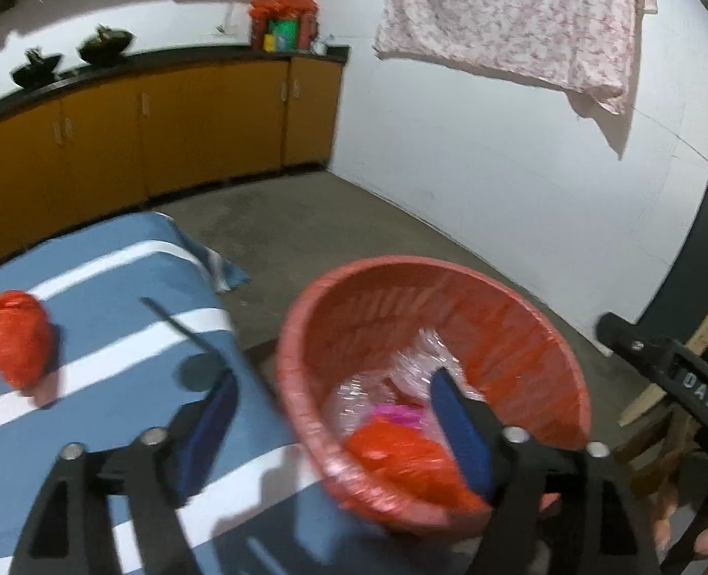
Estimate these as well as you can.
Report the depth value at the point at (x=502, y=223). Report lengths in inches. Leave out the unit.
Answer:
48.4
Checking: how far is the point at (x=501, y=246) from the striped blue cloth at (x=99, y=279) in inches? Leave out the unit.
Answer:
54.7
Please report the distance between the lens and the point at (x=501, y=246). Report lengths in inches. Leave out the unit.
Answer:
49.9
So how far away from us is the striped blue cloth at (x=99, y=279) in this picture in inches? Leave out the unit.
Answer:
8.7
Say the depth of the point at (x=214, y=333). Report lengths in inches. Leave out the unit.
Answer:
8.0
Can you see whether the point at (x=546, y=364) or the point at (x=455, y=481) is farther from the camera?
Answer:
point at (x=546, y=364)
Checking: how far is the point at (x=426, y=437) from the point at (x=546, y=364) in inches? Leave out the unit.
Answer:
5.7
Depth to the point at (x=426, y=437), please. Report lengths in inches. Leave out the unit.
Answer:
10.9
